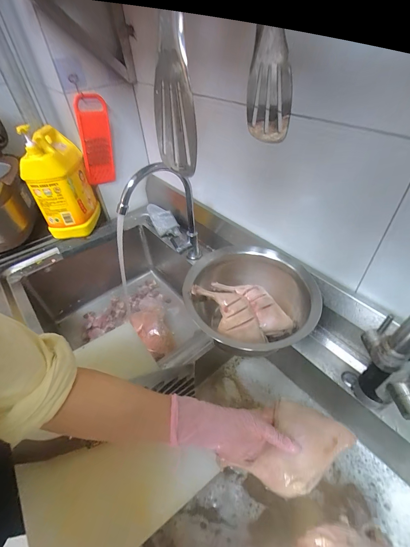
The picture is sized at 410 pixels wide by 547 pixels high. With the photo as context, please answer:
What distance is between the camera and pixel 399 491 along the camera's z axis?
0.51 meters

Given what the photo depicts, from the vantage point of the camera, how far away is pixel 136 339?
586mm

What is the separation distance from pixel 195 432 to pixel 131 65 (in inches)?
38.30

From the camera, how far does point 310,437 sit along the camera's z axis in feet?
1.19

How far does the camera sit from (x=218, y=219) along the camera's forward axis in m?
0.77

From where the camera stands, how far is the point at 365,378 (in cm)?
46.6

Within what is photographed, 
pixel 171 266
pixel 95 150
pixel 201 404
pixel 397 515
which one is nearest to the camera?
pixel 201 404

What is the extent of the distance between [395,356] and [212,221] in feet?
2.01

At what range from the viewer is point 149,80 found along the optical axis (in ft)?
2.54

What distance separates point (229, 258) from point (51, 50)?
28.58 inches

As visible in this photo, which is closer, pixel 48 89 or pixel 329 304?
pixel 329 304

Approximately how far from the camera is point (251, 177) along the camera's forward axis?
0.73 metres

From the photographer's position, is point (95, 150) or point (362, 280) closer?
point (362, 280)

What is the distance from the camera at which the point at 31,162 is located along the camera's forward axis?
0.73 metres

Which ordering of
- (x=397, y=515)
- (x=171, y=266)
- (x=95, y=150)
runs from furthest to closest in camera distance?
(x=171, y=266)
(x=95, y=150)
(x=397, y=515)

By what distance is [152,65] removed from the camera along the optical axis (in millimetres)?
721

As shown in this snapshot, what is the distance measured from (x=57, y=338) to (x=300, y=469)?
0.35 meters

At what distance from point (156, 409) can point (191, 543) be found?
314mm

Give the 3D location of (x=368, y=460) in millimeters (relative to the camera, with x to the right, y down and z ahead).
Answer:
(331, 377, 541)

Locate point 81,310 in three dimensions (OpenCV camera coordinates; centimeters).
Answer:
(-43.7, 13.2, 94.4)

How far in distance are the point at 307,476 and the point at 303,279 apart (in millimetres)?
357

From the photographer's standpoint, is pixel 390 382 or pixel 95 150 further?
pixel 95 150

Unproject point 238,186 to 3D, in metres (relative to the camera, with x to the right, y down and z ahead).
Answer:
(0.101, -0.262, 0.808)
